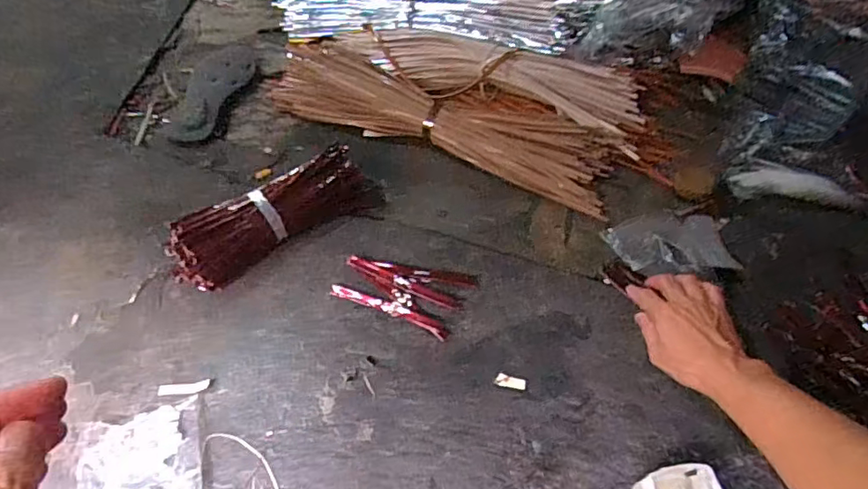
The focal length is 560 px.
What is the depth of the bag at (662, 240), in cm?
76.4
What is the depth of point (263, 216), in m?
0.687
